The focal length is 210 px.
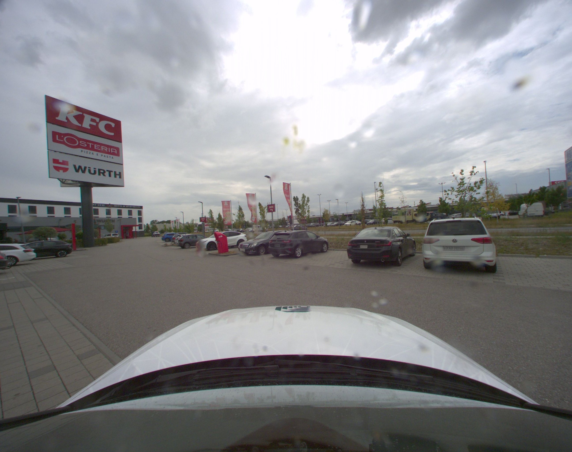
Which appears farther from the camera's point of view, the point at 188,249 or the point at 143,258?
the point at 188,249

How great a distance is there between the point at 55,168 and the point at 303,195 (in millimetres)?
32648

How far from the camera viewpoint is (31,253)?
47.4ft

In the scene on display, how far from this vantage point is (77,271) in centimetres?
1018

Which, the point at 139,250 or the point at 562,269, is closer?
the point at 562,269

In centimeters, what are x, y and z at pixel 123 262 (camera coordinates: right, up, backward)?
(-1021, -228, -1309)

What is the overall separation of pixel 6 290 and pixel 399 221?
189 feet

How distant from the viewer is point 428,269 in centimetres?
683

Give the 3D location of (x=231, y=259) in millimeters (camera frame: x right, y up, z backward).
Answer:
(-3291, -1928, -12000)

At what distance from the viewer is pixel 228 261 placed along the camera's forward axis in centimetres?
1120

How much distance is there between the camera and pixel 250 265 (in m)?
9.60

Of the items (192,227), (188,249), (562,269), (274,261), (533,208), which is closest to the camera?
(562,269)

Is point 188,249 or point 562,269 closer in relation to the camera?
point 562,269

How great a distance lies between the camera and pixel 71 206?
79407 mm

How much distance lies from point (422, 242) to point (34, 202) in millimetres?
110308

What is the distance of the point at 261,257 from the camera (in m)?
12.2

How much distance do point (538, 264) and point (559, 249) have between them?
869cm

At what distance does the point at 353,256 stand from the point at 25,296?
10.1 m

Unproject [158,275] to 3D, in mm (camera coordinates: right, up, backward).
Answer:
(-5117, -1931, -8302)

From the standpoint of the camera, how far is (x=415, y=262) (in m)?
8.26

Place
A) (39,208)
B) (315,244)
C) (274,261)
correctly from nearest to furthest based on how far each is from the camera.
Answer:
(274,261)
(315,244)
(39,208)

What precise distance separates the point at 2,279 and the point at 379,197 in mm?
21239

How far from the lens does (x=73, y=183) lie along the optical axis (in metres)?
32.6
